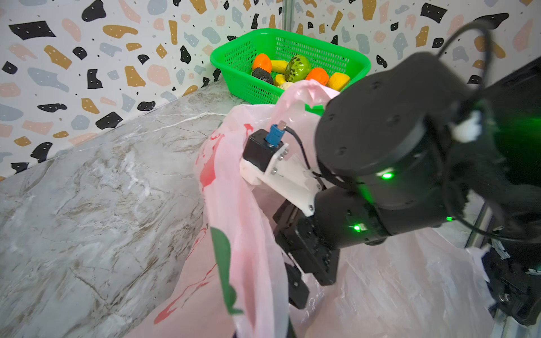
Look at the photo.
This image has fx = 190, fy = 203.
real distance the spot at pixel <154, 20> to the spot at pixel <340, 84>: 19 inches
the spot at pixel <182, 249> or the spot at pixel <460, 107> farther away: the spot at pixel <182, 249>
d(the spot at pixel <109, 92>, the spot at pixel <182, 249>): 17 inches
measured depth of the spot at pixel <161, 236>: 13 inches
